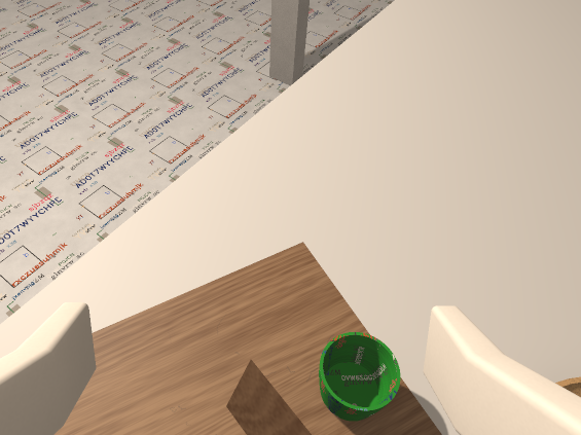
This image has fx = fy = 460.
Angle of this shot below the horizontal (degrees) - 51 degrees
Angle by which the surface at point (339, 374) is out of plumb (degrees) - 90 degrees
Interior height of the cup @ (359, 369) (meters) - 0.037 m
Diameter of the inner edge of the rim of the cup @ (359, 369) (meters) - 0.048 m
